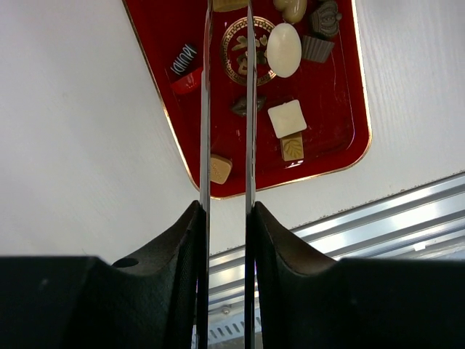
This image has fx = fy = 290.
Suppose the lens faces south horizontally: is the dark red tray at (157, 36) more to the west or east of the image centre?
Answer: east
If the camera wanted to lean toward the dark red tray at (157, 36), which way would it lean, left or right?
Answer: left
